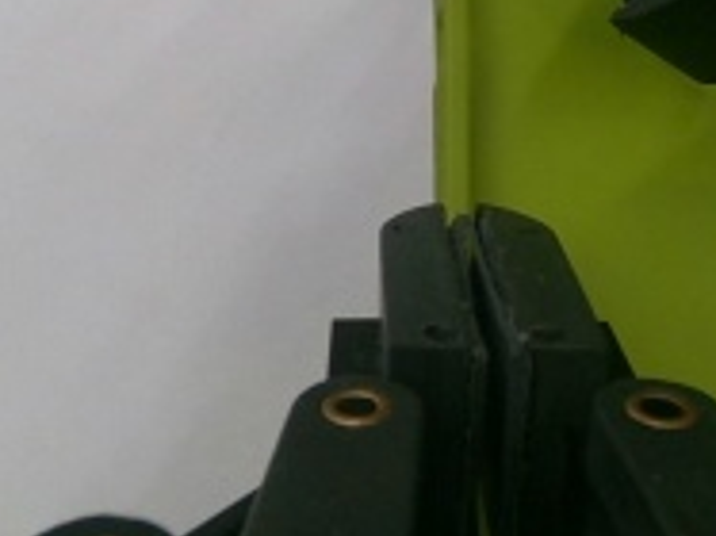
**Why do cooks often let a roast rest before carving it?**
Resting helps the meat hold on to more of its juices when it is sliced.

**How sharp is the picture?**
The picture is rather soft and low in detail, though the main shapes are still easy to make out.

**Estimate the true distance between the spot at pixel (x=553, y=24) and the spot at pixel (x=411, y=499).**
9 cm

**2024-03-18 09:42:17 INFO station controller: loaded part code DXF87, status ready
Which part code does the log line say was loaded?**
DXF87

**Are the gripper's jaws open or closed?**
Closed, or very nearly closed

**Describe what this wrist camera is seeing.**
Dark gripper fingers with brass-coloured rings at their joints reach up from the bottom of the view. Behind them is a plain white or pale grey surface on the left and a flat yellow-green area with a raised edge on the right. Part of a dark object shows in the top right corner.

